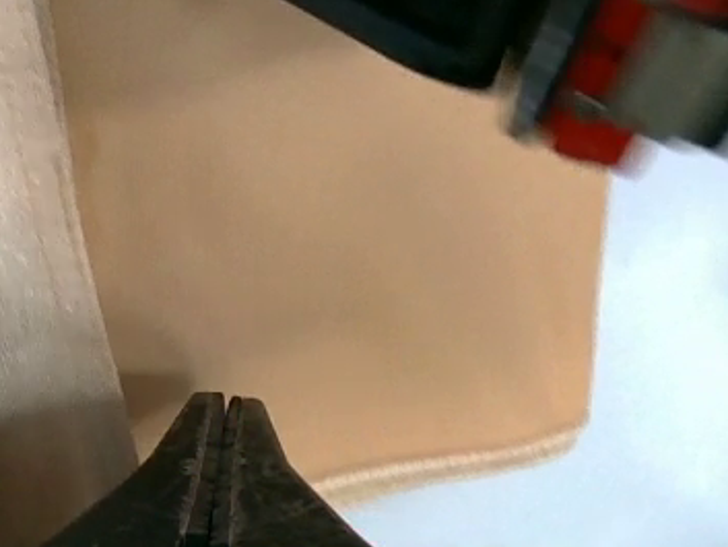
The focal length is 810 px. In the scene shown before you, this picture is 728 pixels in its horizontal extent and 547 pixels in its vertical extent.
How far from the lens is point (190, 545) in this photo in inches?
3.03

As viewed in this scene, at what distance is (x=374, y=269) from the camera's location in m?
0.169

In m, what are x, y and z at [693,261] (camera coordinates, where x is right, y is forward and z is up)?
(0.095, 0.249, 0.003)

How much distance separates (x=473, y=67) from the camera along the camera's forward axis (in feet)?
0.252

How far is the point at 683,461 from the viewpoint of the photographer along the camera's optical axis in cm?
29.1

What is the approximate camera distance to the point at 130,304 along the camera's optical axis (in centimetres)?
14.3

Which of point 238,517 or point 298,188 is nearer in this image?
point 238,517

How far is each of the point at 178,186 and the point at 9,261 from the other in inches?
1.30

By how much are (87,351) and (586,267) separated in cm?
12.4

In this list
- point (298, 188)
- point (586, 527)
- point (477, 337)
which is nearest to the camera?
point (298, 188)

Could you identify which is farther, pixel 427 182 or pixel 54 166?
pixel 427 182

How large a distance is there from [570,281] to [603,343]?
43 mm

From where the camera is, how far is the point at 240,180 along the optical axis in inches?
5.75

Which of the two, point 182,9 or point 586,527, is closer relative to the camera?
point 182,9

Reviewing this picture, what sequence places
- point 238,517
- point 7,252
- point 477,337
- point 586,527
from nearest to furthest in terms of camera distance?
point 238,517
point 7,252
point 477,337
point 586,527

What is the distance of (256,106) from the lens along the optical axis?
0.143 metres

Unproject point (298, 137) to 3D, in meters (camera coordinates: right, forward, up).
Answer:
(-0.012, 0.150, 0.025)

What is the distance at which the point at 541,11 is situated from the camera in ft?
0.230

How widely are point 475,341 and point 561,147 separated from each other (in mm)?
122

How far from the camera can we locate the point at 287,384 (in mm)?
167

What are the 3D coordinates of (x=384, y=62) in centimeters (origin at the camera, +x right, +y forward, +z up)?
(0.3, 15.4, 3.9)

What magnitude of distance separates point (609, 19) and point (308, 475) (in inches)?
5.24

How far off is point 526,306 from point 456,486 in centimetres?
5.6
